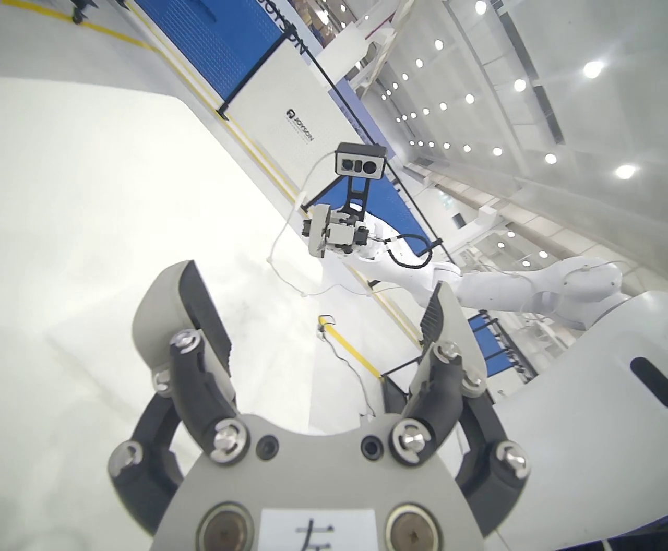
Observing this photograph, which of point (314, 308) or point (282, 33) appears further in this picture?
point (282, 33)

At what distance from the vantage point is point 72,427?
0.169m

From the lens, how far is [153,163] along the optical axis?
399 mm

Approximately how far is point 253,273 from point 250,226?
0.471 ft

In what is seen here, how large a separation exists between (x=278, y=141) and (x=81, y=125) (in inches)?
115.24

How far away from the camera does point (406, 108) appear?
6.804 metres

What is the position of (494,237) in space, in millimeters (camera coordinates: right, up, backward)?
(4099, 938, -5900)

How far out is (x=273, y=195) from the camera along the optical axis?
279.7cm

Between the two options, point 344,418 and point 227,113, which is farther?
point 227,113

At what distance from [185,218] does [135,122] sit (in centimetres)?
20.6

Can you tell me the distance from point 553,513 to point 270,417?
399mm

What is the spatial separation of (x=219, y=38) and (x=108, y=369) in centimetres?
343.3

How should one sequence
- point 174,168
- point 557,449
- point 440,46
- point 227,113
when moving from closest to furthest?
point 557,449, point 174,168, point 227,113, point 440,46

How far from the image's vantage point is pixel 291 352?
44.1cm

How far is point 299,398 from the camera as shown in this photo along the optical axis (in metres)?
0.398

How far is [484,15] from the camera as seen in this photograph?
4.155m

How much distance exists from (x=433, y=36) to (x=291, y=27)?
16.799ft

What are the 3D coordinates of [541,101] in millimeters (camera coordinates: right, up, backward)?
(4035, 3260, -4268)

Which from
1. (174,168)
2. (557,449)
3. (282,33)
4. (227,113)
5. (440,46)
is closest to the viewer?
(557,449)

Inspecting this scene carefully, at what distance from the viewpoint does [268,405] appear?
33.8 centimetres

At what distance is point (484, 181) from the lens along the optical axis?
6.456 metres

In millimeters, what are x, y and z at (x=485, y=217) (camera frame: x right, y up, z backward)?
(3712, 1366, -5642)
